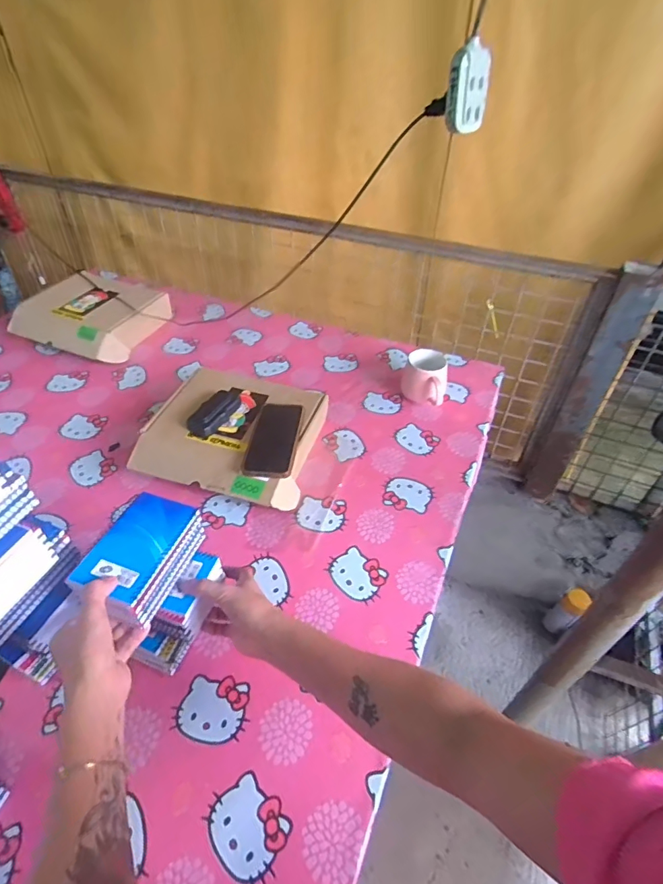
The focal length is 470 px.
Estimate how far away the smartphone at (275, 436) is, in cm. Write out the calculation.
Edge pixels: (280, 404), (264, 477)
Physical size across the view ≈ 12.6 cm
Apparent size = √((280 − 264)² + (477 − 404)²) = 75 px
Depth = focal length × physical size ÷ apparent size = 470 × 12.6 ÷ 75 = 79.0 cm
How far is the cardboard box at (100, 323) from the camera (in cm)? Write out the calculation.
Edge pixels: (7, 330), (171, 311)
Physical size across the view ≈ 39.5 cm
Apparent size = √((171 − 7)² + (330 − 311)²) = 165 px
Depth = focal length × physical size ÷ apparent size = 470 × 39.5 ÷ 165 = 112.5 cm
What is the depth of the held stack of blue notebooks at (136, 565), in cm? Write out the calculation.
Edge pixels: (189, 505), (113, 616)
Physical size across the view ≈ 15.9 cm
Apparent size = √((189 − 113)² + (616 − 505)²) = 135 px
Depth = focal length × physical size ÷ apparent size = 470 × 15.9 ÷ 135 = 55.4 cm
